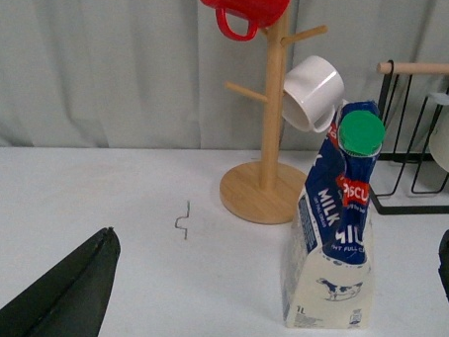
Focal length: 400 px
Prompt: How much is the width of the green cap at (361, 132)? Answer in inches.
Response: 1.2 in

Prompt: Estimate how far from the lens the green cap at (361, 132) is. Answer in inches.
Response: 10.6 in

